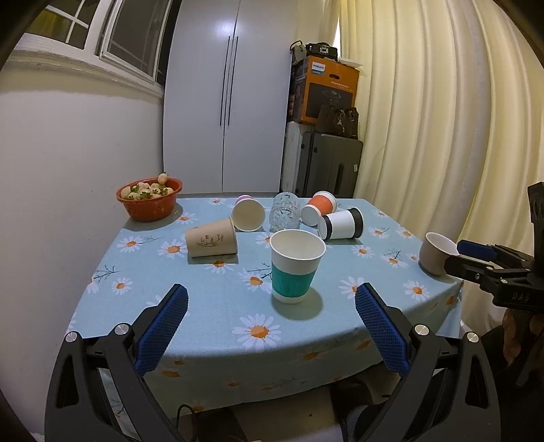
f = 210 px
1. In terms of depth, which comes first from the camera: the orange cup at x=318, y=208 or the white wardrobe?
The orange cup
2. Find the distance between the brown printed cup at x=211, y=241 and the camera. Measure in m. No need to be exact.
0.35 m
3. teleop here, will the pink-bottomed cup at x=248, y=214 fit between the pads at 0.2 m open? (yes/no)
Yes
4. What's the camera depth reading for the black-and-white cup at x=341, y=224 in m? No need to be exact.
0.44 m
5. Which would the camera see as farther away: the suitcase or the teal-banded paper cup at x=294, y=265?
The suitcase
